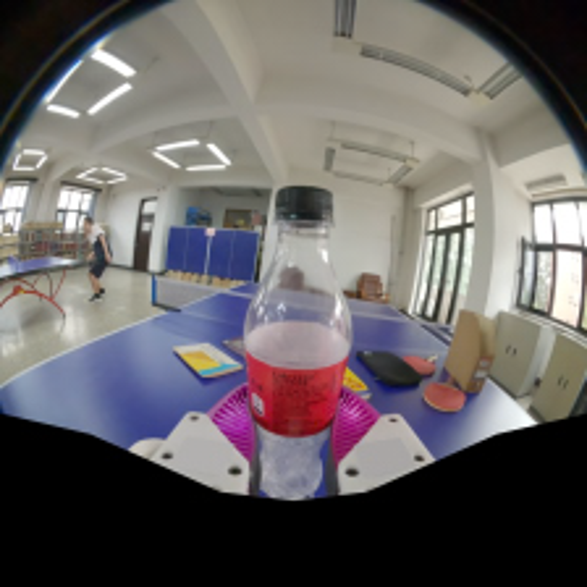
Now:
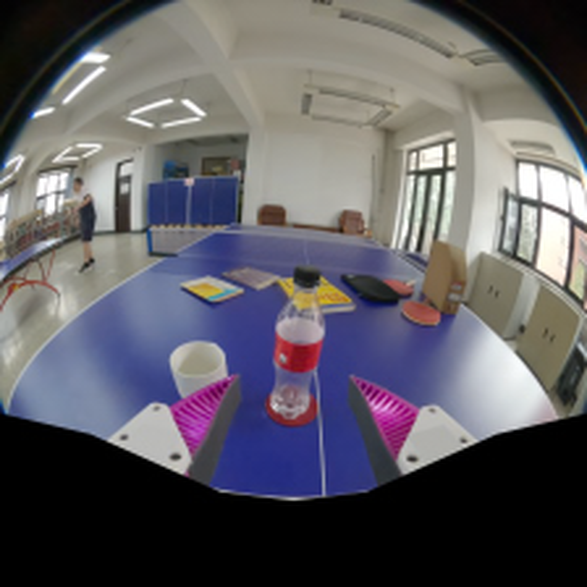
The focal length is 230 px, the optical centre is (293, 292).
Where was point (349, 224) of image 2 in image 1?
[367, 287]
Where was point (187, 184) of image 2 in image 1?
[208, 234]
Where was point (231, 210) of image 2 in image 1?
[250, 267]
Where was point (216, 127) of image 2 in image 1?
[240, 177]
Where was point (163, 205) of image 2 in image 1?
[182, 252]
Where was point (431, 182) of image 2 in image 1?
[449, 240]
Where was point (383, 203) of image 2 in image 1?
[402, 265]
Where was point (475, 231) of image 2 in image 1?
[494, 290]
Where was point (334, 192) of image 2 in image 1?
[353, 254]
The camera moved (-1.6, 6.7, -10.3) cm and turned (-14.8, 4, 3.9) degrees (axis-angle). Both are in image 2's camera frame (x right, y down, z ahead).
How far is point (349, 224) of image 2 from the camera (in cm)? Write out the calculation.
Same point in image 1: (367, 287)
Lens distortion: small
Without the rotation = (367, 287) rotated by (14.8, -4, -3.9) degrees = (350, 222)
Parallax in y = 222 − 224 = -2 px, too small to triangulate
Depth ≈ 581.5 cm
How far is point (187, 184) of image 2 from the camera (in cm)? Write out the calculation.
Same point in image 1: (208, 234)
Lens distortion: too large to triangulate
Depth ≈ 545.4 cm
